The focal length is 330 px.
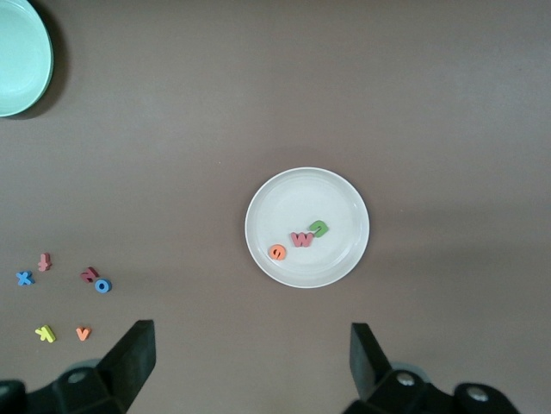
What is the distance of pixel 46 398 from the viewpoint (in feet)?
0.33

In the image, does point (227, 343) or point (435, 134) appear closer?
point (435, 134)

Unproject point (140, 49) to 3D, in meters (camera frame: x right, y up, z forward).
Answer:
(-0.218, 0.252, 0.525)

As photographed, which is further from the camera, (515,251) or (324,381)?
(324,381)

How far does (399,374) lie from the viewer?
0.349 ft

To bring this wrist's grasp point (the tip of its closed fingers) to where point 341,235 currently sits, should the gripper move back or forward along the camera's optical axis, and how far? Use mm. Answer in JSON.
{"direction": "forward", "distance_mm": 387}

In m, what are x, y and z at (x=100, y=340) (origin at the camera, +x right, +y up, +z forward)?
(-0.334, -0.248, 0.623)

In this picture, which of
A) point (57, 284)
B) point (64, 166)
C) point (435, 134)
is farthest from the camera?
point (57, 284)

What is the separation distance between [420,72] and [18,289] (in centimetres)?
79.4

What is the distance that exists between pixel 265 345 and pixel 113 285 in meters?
0.30

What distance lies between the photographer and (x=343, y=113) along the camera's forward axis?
1.711ft

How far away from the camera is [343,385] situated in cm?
60.6

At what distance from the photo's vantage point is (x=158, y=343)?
2.023 feet

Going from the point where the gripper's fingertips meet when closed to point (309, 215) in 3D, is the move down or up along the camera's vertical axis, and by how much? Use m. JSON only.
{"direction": "up", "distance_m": 0.049}

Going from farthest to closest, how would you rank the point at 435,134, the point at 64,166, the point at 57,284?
1. the point at 57,284
2. the point at 64,166
3. the point at 435,134

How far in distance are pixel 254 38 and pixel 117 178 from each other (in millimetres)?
322

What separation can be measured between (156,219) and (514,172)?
59.0 centimetres

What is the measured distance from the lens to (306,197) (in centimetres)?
54.4

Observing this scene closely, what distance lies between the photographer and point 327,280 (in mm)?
557

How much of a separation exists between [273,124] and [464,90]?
0.30 m

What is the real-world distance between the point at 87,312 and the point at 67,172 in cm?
25.9

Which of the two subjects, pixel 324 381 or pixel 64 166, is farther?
pixel 324 381

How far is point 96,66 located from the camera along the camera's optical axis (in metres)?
0.53

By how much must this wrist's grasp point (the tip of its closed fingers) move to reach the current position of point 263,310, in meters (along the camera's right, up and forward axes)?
(-0.015, -0.120, 0.427)

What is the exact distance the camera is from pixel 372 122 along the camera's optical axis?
52.1cm

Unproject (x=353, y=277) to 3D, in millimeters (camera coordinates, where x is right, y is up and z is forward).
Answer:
(129, -117, 568)

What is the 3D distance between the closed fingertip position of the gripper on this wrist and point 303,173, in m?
0.39
